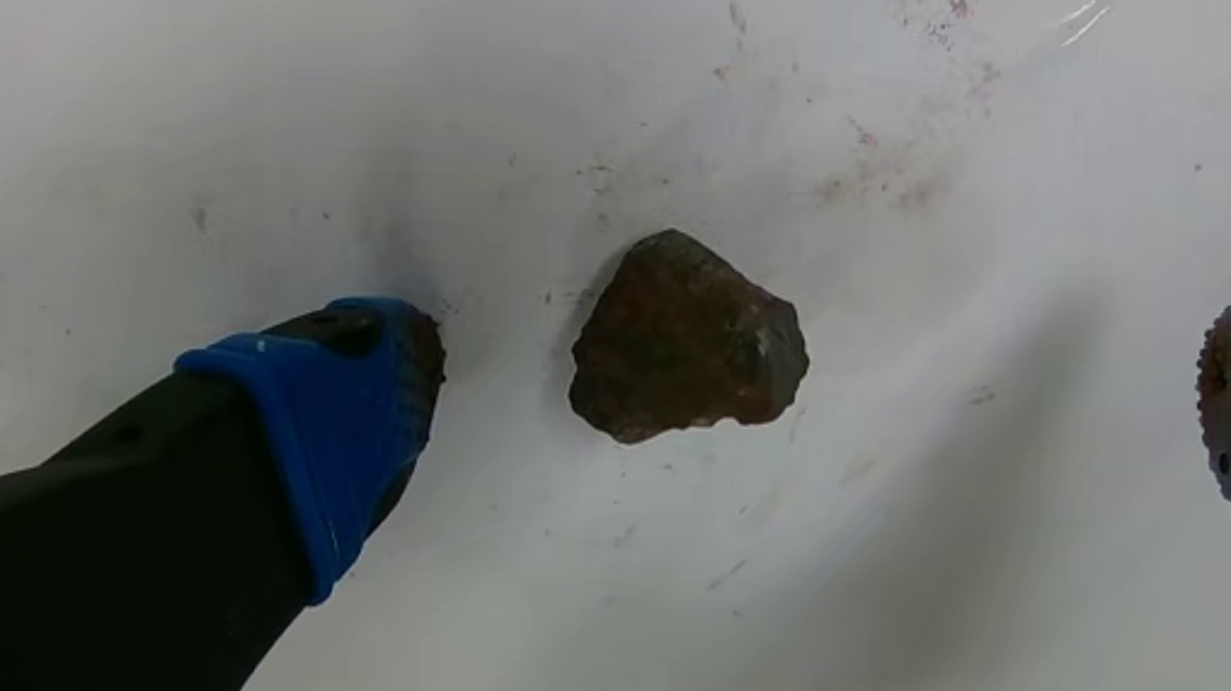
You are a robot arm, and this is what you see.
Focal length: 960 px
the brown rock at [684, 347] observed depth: 11 cm
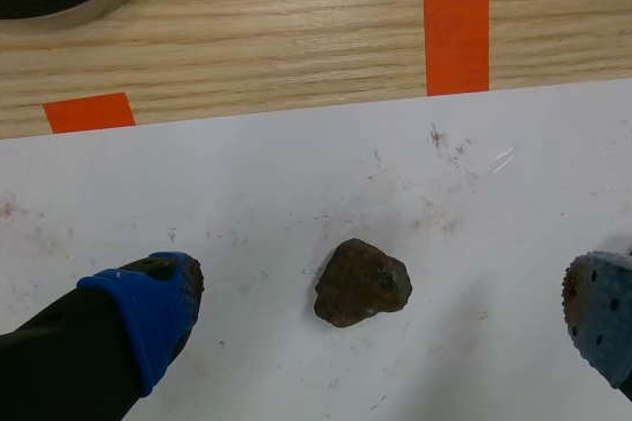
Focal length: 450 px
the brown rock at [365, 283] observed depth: 13 cm
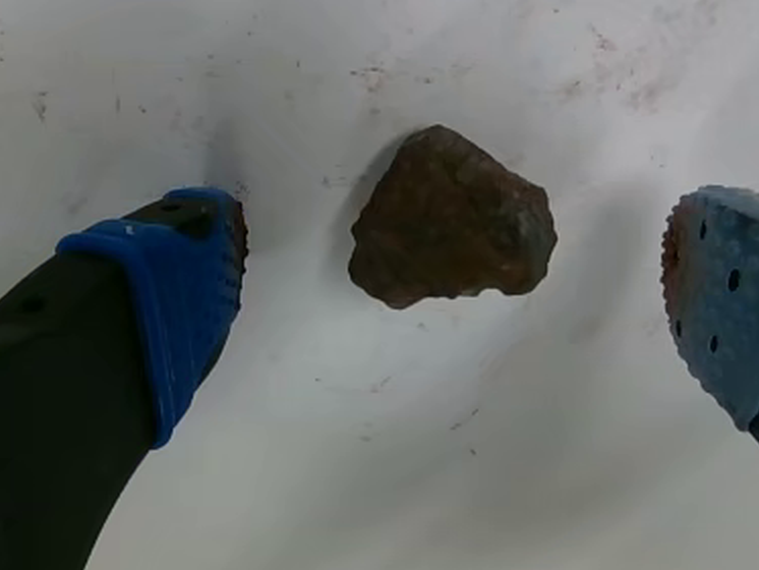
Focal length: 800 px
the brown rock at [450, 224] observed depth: 11 cm
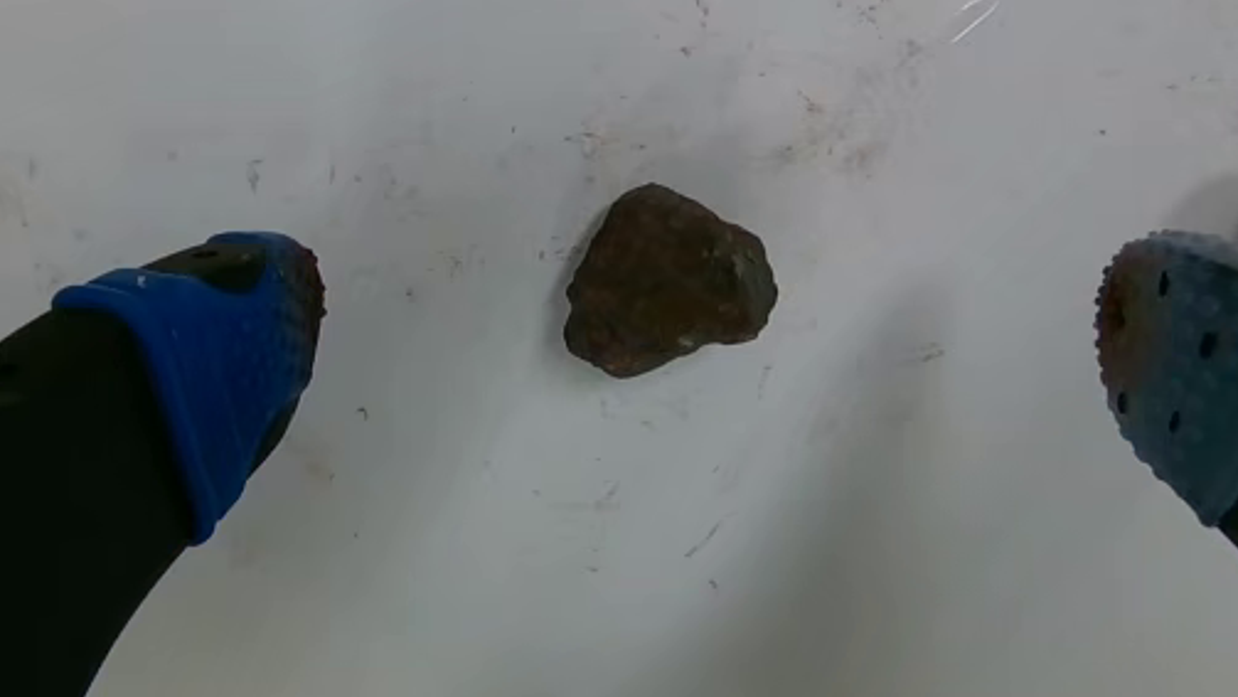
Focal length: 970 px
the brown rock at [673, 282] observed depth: 12 cm
